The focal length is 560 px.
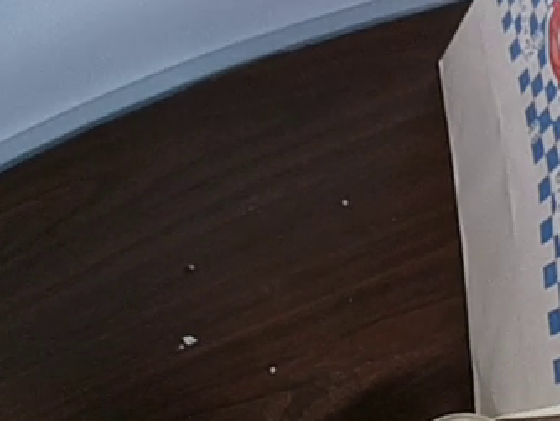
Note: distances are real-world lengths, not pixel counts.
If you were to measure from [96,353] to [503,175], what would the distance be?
272 millimetres

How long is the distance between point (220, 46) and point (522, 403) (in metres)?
0.338

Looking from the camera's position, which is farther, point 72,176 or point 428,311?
point 72,176

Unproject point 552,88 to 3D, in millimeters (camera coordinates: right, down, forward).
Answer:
(136, -64, 258)

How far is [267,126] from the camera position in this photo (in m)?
0.406

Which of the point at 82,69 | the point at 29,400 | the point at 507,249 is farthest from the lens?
the point at 82,69

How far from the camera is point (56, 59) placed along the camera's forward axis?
1.228ft

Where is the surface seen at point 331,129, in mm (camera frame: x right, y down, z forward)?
(37, -58, 406)

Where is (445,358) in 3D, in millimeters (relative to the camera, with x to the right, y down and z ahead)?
(105, 94, 340)

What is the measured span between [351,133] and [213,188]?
0.107 metres

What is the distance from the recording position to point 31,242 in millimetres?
367

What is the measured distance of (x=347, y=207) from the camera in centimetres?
38.1

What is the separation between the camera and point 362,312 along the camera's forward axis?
0.351 m

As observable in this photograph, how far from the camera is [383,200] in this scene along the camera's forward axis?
0.383 metres

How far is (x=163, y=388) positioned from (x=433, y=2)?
1.259 ft

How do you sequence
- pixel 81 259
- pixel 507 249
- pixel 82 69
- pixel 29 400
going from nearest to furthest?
1. pixel 507 249
2. pixel 29 400
3. pixel 81 259
4. pixel 82 69

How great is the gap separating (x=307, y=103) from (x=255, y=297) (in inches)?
5.98

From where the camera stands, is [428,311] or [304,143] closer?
[428,311]

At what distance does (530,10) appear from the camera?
0.922ft

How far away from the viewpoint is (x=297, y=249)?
1.208ft

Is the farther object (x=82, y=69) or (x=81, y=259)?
(x=82, y=69)

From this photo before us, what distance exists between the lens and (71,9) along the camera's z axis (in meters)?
0.346

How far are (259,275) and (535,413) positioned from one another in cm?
18.9
